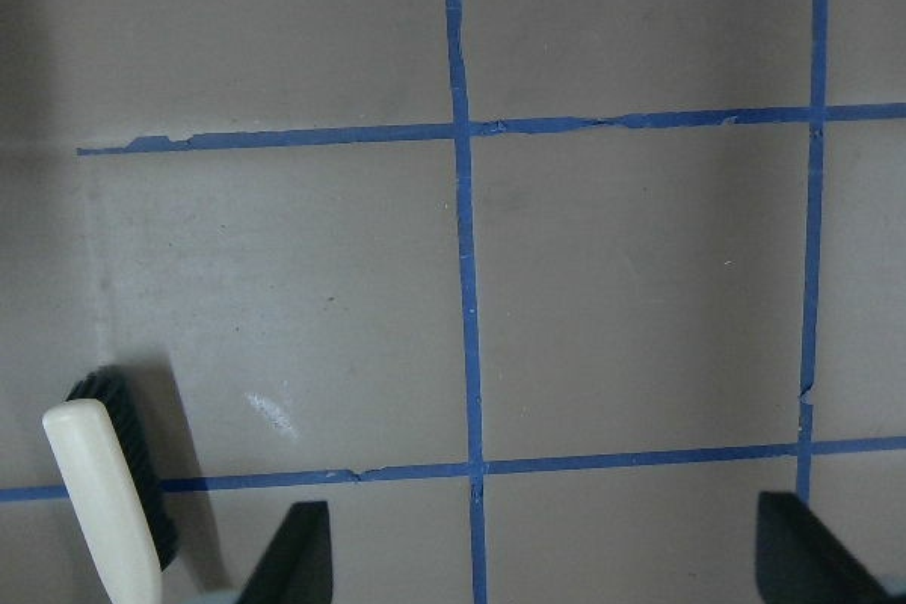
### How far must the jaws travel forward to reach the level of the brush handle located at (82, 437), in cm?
26.0 cm.

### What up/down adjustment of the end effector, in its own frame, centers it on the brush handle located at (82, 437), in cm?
8.0 cm down.

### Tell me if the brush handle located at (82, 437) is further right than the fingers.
No.

